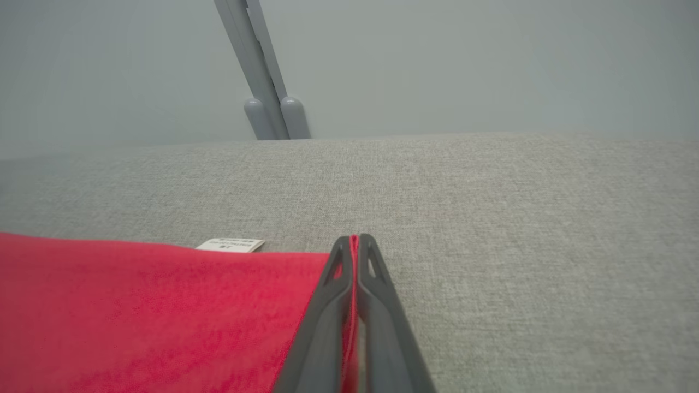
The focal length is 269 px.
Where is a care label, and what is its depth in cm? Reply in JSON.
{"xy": [230, 245], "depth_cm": 13.0}
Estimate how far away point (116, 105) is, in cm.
51.0
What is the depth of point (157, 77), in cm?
46.1
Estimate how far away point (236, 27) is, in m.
0.391
